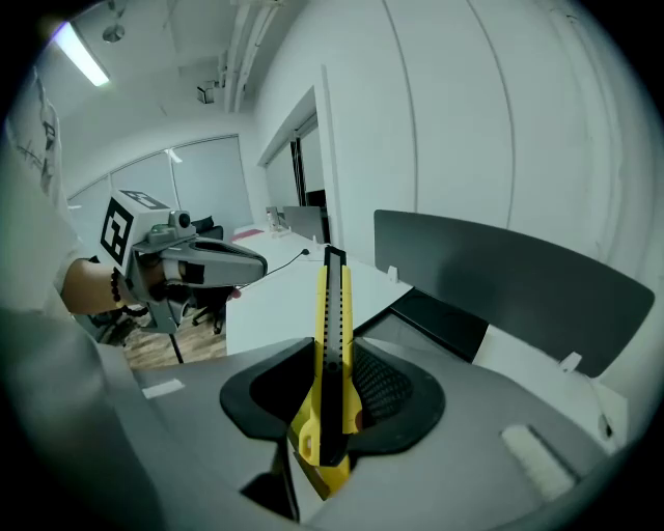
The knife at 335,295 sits 13 cm from the camera.
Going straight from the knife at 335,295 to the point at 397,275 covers 47 cm.
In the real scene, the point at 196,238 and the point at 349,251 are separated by 82 cm, point to point.
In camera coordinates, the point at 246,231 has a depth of 193 cm.
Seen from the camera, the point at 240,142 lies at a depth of 206 cm.
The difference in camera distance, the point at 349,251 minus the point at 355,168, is 26 cm.
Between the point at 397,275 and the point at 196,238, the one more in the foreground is the point at 196,238.
